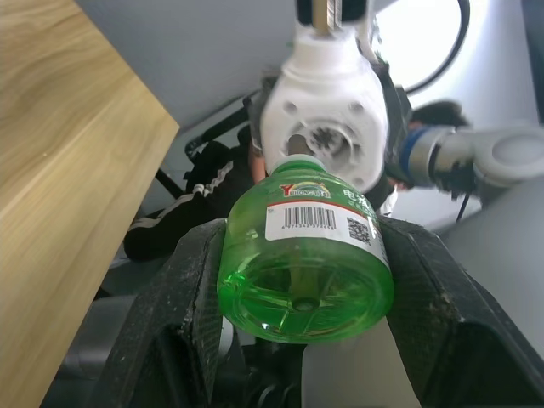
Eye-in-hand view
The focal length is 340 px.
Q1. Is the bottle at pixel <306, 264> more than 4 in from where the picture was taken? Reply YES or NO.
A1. NO.

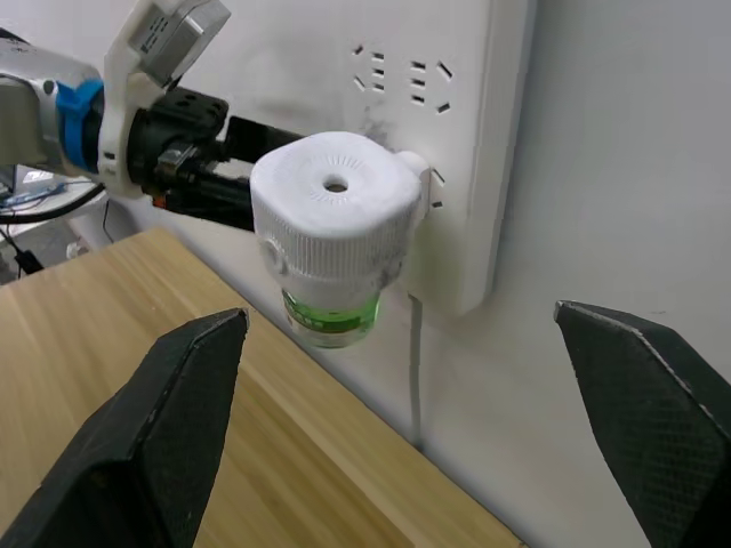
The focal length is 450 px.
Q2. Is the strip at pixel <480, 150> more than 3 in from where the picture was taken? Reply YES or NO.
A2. YES.

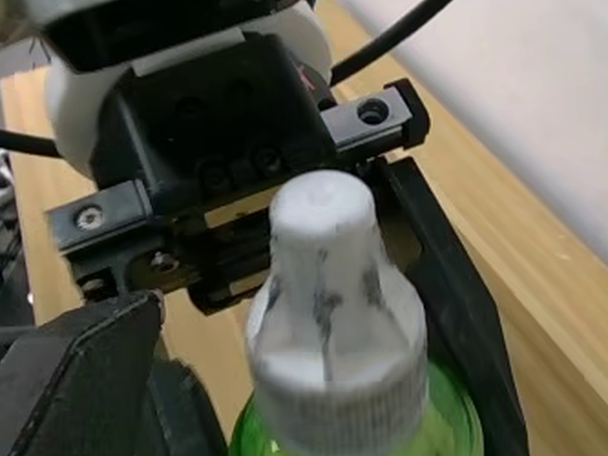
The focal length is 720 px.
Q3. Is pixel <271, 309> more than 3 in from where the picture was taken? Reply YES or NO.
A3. YES.

